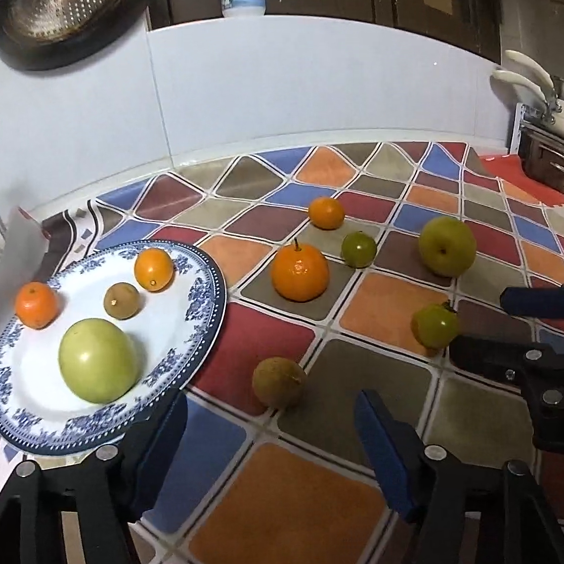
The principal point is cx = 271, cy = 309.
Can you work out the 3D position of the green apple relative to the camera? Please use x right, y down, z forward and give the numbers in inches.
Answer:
[-3.6, 1.0, 5.6]
